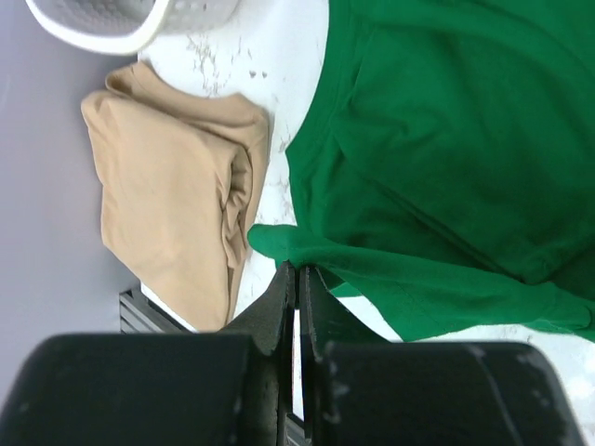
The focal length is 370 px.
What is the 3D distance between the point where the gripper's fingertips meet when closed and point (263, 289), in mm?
229

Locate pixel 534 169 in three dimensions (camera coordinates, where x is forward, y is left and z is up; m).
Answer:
(0.207, -0.133, 0.032)

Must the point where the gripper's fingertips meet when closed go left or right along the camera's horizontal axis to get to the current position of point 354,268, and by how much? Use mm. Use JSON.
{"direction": "right", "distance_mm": 24}

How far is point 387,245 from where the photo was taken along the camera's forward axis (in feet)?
0.856

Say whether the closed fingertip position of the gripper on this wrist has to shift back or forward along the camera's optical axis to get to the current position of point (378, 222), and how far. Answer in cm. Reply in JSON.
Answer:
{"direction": "forward", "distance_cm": 11.8}

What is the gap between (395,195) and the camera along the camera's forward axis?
25.4 centimetres

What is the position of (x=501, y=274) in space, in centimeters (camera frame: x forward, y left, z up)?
(21.9, -12.0, -3.0)

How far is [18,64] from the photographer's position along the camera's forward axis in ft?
1.191

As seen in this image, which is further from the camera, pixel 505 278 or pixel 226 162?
pixel 226 162

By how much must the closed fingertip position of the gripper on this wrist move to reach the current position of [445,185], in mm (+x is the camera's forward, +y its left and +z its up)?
(86, -94, 44)

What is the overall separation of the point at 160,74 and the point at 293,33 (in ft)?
0.579

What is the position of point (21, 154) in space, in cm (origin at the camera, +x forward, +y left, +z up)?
(39.5, 30.8, 7.6)

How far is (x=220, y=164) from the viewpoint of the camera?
315mm

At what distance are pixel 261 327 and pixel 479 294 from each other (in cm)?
15.3

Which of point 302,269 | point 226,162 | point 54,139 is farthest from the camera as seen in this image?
point 54,139

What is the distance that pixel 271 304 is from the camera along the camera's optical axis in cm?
9.7

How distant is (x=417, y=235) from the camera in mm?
252

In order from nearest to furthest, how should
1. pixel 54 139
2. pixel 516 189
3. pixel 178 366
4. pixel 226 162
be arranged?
1. pixel 178 366
2. pixel 516 189
3. pixel 226 162
4. pixel 54 139

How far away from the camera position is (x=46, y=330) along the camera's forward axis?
1.633 feet

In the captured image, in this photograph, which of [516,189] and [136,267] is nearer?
[516,189]

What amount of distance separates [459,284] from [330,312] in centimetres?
12.4

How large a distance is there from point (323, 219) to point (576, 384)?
19.6cm

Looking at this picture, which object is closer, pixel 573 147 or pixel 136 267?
pixel 573 147

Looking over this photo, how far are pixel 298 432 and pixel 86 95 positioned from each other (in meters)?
0.468

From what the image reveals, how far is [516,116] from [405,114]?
6.4 centimetres

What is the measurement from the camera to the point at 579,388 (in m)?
0.223

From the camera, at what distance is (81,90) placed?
41.8cm
